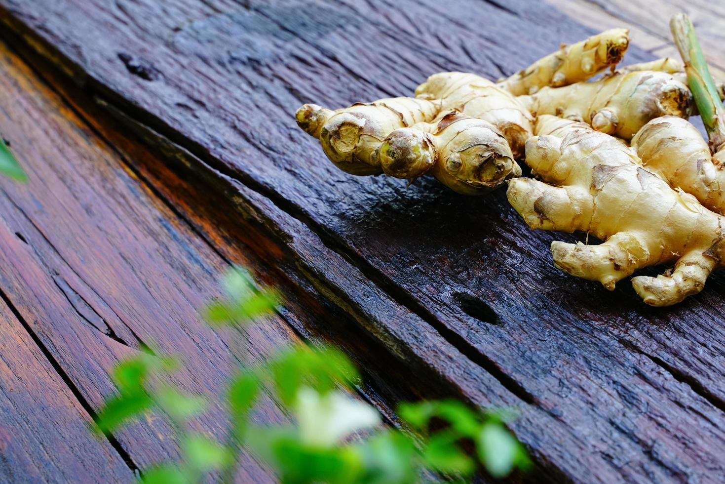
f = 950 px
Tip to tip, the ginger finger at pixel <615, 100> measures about 78 mm.
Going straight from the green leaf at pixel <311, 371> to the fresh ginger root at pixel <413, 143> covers 170 mm.
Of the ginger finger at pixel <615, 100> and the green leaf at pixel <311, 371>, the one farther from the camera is the ginger finger.
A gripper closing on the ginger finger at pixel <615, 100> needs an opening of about 30 mm.
